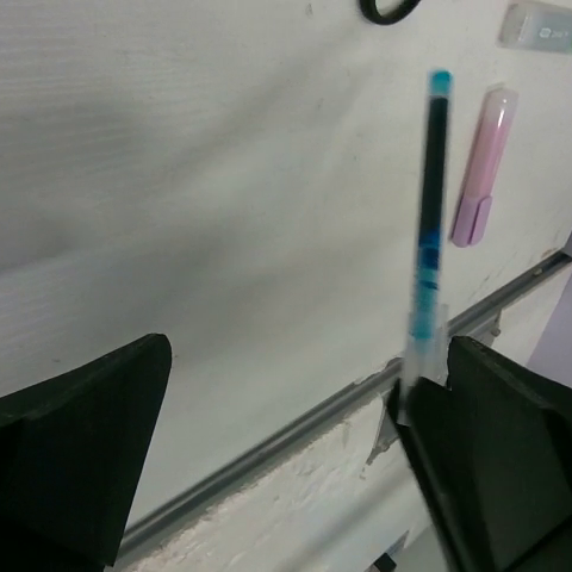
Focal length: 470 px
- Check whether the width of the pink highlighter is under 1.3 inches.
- Yes
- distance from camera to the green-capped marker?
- 11.1 inches
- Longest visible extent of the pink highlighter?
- 4.5 inches
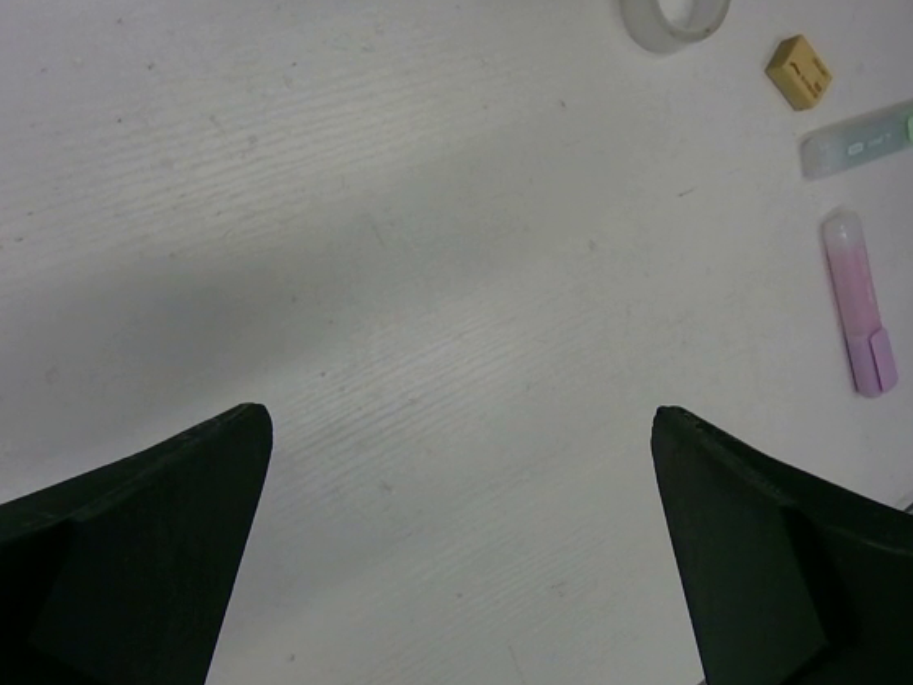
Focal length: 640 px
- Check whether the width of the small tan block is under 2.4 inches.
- Yes
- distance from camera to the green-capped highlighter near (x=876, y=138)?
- 14.2 inches
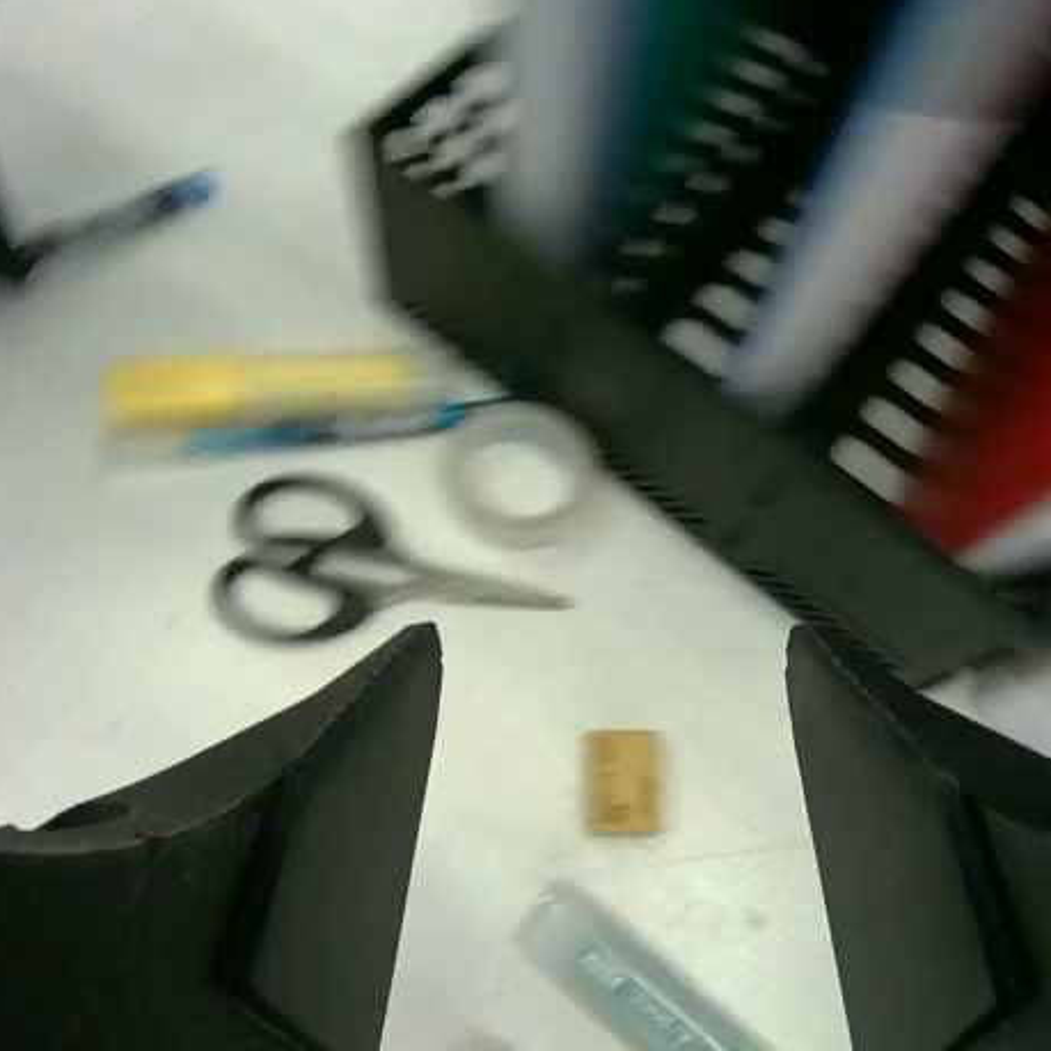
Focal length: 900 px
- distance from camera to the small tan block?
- 11.4 inches
